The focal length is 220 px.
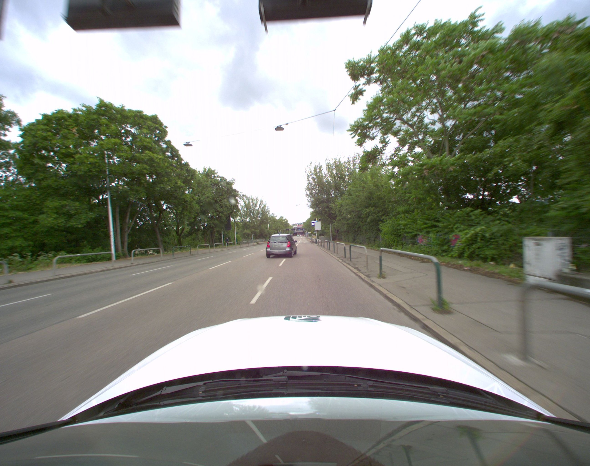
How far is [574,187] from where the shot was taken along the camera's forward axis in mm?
5649

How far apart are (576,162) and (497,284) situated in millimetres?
3643

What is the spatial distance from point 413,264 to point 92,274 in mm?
14979

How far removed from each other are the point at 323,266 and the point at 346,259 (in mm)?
2692

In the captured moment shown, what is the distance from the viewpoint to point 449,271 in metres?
7.43

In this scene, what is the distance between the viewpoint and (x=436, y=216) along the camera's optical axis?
12.1m

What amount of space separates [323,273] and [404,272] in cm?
283

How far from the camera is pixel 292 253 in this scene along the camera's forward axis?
15.6m

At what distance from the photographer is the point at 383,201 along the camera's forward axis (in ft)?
70.5

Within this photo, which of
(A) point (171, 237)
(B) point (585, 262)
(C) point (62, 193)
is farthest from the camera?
(A) point (171, 237)

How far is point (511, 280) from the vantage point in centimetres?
574

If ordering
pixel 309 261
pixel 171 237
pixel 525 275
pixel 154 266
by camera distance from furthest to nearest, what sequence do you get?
pixel 171 237 → pixel 154 266 → pixel 309 261 → pixel 525 275

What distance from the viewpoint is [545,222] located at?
7178 millimetres

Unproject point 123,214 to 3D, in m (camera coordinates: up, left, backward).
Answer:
(1.56, 16.53, -20.84)

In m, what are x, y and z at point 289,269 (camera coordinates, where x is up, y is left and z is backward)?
(-1.61, 0.42, -9.65)

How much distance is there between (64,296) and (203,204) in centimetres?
2807

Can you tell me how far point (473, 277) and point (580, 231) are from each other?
9.08 ft

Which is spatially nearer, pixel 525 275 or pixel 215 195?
pixel 525 275

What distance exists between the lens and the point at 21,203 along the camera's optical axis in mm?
15501

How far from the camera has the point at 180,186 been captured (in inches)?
771

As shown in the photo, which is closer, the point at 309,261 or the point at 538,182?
the point at 538,182

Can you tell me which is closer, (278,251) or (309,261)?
(309,261)

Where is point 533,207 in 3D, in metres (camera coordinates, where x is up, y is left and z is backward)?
(0.88, -8.69, -8.19)
